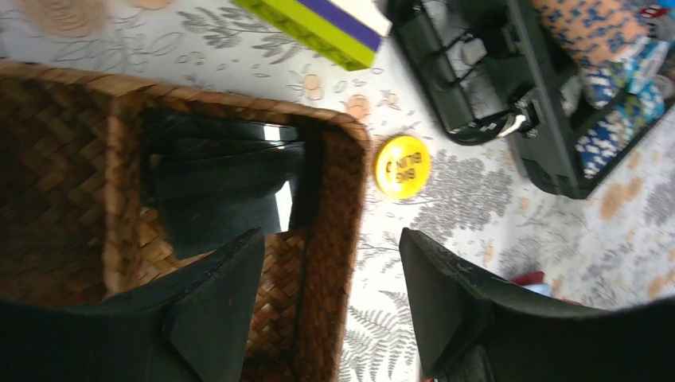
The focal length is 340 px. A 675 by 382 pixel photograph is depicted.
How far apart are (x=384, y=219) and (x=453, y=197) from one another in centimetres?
7.0

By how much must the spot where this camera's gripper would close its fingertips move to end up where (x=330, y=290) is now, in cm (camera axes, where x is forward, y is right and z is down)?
(5.3, -0.3, 3.8)

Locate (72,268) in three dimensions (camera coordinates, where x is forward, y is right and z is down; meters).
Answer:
(0.171, -0.134, 0.037)

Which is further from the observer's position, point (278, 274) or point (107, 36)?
point (278, 274)

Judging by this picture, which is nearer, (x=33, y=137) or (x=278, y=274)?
(x=33, y=137)

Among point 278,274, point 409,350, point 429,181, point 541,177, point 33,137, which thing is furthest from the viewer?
point 409,350

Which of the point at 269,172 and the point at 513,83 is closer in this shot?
the point at 269,172

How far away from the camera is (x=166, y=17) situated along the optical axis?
187 millimetres

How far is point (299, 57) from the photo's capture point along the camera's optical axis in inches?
8.68

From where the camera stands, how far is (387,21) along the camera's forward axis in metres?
0.20

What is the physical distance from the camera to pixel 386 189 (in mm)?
267

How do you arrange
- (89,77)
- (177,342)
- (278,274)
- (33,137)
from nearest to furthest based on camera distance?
(177,342) < (89,77) < (33,137) < (278,274)

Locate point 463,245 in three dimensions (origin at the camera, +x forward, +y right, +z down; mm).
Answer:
(323, 118, 48)

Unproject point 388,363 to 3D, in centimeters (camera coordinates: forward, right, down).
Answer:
(32.1, 4.6, 15.9)

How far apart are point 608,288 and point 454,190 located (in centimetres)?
32.8

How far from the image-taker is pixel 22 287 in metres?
0.15

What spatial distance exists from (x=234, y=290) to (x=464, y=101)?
216 millimetres

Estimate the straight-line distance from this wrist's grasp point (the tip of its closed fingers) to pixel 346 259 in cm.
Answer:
3.8

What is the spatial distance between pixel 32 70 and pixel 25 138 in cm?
8.8

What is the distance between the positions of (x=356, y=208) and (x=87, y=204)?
6.01 inches

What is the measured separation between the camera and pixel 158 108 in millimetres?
182

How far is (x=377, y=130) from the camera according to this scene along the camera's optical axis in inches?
10.08

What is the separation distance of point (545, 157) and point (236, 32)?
0.26 metres

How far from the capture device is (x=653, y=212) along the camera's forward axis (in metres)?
0.45

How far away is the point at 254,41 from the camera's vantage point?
20.8 cm

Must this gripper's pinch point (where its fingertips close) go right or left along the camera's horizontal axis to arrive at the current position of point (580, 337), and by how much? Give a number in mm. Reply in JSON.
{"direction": "right", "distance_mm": 34}

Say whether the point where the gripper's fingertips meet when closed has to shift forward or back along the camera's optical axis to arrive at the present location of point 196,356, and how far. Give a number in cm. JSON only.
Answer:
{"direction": "back", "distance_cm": 7.1}
